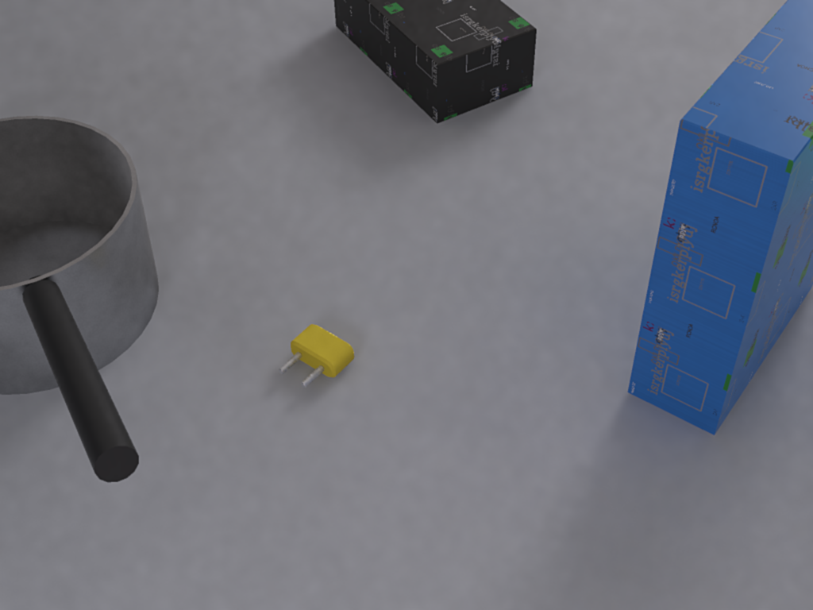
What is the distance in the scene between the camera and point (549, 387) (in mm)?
728

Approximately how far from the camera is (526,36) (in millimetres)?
910

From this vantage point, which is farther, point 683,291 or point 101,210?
point 101,210

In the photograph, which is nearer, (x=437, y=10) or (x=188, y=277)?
(x=188, y=277)

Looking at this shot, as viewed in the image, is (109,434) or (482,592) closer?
(109,434)

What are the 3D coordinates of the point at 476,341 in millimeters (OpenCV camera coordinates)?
(47, 24, 755)

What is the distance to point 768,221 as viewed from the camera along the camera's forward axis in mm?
574

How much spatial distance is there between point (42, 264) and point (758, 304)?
48.7cm

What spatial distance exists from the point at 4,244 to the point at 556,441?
0.421 meters

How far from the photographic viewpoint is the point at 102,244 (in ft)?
2.257

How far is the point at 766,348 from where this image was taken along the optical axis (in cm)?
72.6

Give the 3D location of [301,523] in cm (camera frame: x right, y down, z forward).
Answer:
(-6.1, 12.6, 66.0)

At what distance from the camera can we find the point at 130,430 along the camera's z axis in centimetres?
71.0

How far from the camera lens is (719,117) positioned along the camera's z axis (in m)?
0.569

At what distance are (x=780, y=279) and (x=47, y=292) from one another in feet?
1.384

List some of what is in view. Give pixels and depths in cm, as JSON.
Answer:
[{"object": "box", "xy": [733, 229], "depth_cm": 59.1}]

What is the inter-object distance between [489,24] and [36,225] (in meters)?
0.385

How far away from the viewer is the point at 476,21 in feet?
3.016
